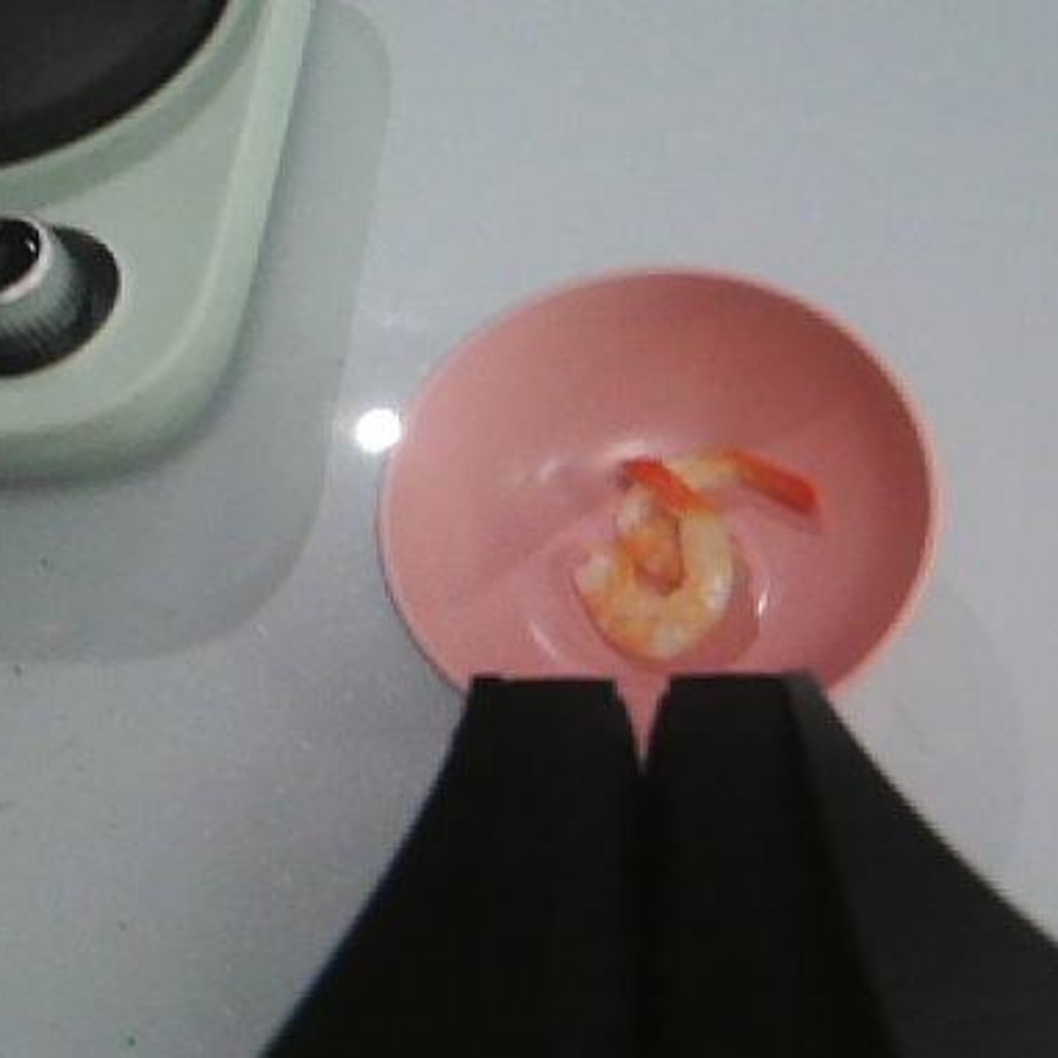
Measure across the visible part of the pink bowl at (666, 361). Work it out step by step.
Actual span ≈ 13.4 cm
Opposite edges: (387, 568), (923, 428)
Span in the image = √((923 − 387)² + (568 − 428)²) = 554 px
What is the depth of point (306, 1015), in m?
0.073
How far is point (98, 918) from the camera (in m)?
0.344
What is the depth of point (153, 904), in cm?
34.5
